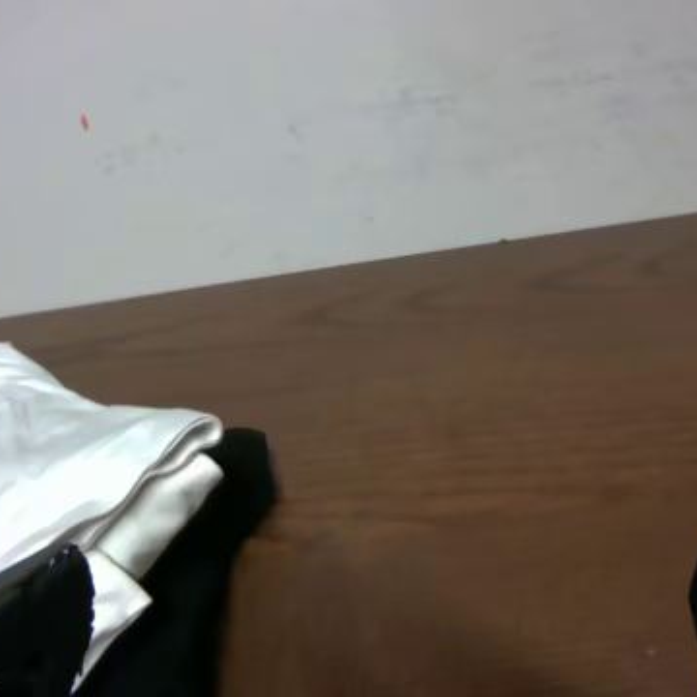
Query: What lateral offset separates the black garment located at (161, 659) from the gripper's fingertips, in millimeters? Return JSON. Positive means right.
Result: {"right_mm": -80}
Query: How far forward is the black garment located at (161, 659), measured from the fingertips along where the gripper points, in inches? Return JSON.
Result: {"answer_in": 3}
